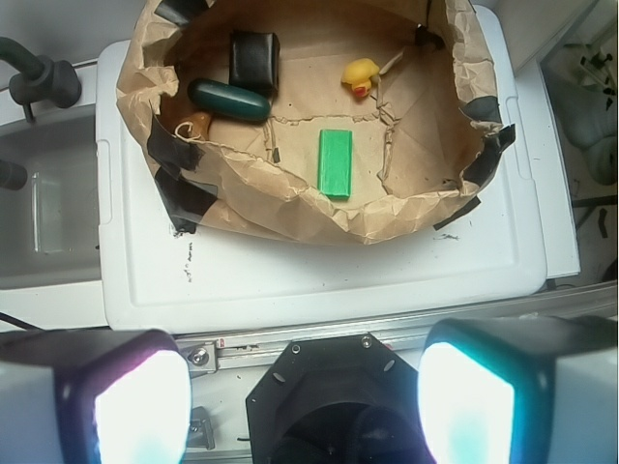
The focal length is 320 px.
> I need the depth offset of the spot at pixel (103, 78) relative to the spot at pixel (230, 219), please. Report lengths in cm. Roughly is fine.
7
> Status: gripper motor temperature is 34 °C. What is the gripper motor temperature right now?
The gripper motor temperature is 34 °C.
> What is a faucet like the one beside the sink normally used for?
Running water for washing
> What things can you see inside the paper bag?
I can see a yellow rubber duck, a bright green block, a dark green rounded object, a black object and part of an orange-brown object.
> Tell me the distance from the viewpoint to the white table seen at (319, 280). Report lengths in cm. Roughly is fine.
29
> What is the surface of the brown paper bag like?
The paper is wrinkled and creased, with pieces of black tape stuck around its rim.
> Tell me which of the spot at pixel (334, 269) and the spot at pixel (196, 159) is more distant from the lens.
spot at pixel (334, 269)
